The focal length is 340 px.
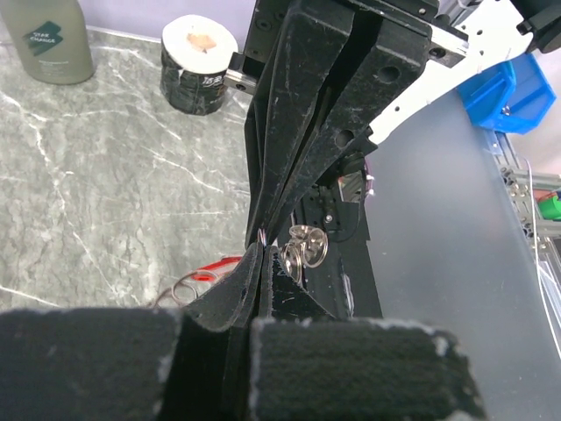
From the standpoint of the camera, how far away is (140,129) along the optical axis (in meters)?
0.501

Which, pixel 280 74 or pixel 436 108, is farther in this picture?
pixel 436 108

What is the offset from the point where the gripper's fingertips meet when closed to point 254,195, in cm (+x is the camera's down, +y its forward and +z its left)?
(-2.7, 4.1, 0.8)

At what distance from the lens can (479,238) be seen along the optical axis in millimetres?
645

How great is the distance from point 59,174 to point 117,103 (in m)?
0.138

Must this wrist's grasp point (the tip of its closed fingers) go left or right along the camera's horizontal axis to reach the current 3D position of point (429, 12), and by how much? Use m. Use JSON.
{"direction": "right", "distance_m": 0.058}

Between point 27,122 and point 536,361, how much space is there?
863 mm

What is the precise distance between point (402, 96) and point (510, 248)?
45.5 centimetres

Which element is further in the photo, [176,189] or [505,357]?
[505,357]

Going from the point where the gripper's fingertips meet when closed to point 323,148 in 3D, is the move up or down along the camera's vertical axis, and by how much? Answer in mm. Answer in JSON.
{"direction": "up", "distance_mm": 45}

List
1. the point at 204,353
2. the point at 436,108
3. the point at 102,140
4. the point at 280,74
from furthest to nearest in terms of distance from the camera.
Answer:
the point at 436,108 > the point at 102,140 > the point at 280,74 > the point at 204,353

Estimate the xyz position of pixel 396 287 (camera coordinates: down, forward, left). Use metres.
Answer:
(0.117, 0.538, -0.184)

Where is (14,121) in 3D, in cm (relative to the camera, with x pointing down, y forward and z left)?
(-12.0, 44.5, 34.8)

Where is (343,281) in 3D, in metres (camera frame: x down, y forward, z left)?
(0.101, 0.509, -0.095)

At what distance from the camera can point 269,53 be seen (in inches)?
5.84

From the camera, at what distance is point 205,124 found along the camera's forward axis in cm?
54.2

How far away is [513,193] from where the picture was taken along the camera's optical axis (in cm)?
73.2

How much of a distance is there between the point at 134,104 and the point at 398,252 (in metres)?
0.476

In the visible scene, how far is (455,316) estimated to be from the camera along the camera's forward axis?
55.4 cm

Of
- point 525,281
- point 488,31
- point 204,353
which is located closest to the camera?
point 204,353

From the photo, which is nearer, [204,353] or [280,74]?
[204,353]

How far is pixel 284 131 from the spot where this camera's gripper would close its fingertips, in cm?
5.3

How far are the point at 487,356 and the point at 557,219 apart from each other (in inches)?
15.72

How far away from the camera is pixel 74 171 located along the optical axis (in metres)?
0.445

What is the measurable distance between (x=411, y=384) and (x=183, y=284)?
17.11 inches

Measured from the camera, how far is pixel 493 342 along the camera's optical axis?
1.834 feet

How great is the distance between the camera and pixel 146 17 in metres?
0.583
